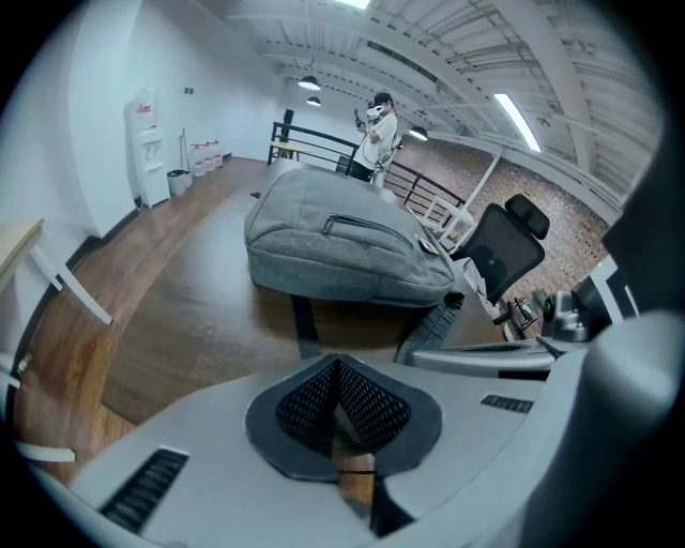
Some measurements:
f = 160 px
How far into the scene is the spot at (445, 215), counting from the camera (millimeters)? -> The spot at (445, 215) lies at roughly 2959 mm from the camera.
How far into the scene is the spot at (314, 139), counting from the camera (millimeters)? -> The spot at (314, 139) lies at roughly 2865 mm from the camera.
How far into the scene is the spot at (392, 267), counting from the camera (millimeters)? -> The spot at (392, 267) lies at roughly 230 mm from the camera.
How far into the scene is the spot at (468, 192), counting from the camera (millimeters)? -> The spot at (468, 192) lies at roughly 2957 mm from the camera.
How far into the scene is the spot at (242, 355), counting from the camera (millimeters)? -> The spot at (242, 355) lies at roughly 158 mm from the camera.
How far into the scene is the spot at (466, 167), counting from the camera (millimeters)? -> The spot at (466, 167) lies at roughly 2957 mm from the camera.
